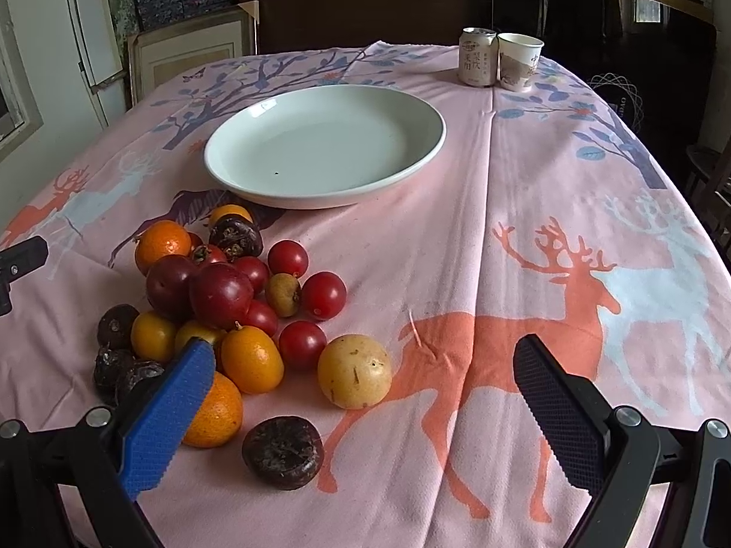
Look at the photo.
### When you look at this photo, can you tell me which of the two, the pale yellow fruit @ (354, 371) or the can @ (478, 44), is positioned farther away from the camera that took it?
The can

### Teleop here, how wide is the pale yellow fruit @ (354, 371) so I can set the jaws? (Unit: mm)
40 mm

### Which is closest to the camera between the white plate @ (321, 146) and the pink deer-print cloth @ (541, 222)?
The pink deer-print cloth

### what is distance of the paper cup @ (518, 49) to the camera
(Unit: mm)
467 mm

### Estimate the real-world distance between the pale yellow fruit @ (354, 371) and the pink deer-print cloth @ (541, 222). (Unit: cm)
20.7 cm

